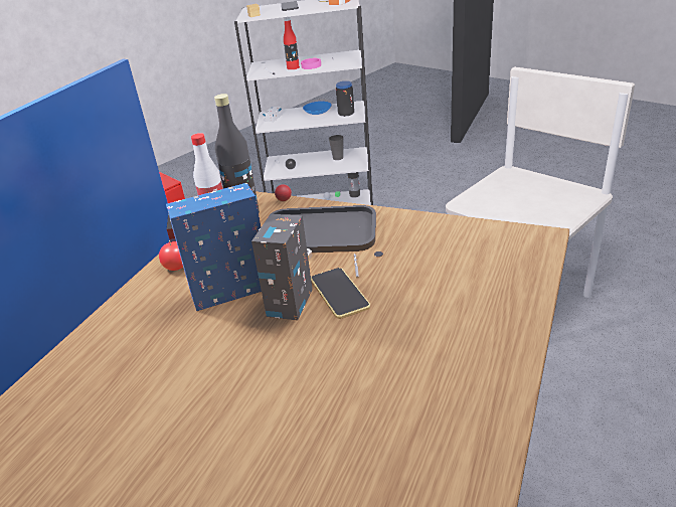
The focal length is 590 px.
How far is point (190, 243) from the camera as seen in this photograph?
1.068 meters

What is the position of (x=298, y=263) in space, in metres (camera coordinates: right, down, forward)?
(-0.073, 0.017, 1.076)

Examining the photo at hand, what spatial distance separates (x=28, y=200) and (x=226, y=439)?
0.765 metres

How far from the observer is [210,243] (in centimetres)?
108.4

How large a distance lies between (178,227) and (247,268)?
16.6 centimetres

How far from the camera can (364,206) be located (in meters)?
1.404

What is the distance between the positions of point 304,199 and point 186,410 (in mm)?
700

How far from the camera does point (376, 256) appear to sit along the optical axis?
4.106ft

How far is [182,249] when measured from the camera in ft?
3.504

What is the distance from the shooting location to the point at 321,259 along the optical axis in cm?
126.3

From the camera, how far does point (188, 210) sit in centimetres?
104.6

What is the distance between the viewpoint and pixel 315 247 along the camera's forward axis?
1.278 m

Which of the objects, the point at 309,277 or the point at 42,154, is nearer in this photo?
the point at 309,277

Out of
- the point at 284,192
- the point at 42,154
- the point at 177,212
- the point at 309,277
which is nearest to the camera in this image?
the point at 177,212

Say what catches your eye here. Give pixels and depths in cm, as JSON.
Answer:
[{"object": "box", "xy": [217, 243], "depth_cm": 109.0}, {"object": "bottle", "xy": [231, 149], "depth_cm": 132.5}, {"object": "phone", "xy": [340, 293], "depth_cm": 114.5}]

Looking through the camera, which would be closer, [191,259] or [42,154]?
[191,259]

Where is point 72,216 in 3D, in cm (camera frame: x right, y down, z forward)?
(-64.6, -9.0, 139.8)

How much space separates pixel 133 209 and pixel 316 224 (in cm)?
55.9
